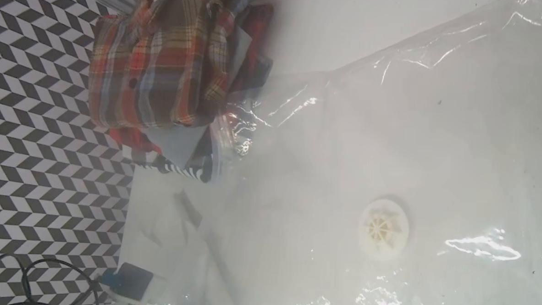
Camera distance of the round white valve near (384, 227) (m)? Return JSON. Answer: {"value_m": 0.291}
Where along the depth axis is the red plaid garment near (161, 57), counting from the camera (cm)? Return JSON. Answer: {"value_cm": 38.3}
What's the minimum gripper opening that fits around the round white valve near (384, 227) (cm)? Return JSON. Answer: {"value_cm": 4.7}
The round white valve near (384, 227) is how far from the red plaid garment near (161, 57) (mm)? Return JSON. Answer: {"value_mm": 329}
